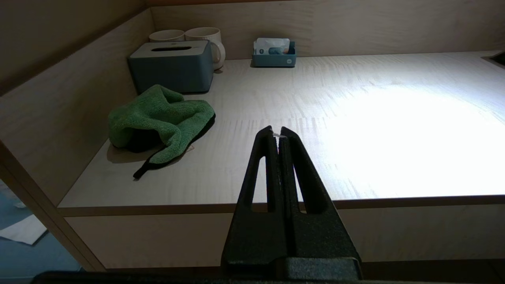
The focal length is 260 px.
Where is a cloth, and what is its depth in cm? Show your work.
Location: (162, 118)
Edge pixels: (124, 147), (196, 100)
Span in the image = √((196 − 124)² + (147 − 100)²) = 86 px
Real span ≈ 14.8 cm
Distance = focal length × real span / span in the image = 260 × 14.8 / 86 = 44.7 cm
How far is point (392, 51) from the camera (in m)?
0.74
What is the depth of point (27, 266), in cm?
52.6
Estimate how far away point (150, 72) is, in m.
0.55
